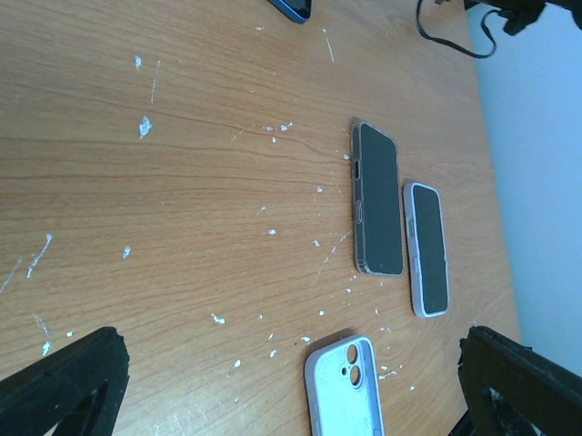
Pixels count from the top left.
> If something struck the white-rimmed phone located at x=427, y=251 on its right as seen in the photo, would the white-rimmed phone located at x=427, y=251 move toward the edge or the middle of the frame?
the middle
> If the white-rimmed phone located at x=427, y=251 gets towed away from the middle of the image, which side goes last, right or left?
left
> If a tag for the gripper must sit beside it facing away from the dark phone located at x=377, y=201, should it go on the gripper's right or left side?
left
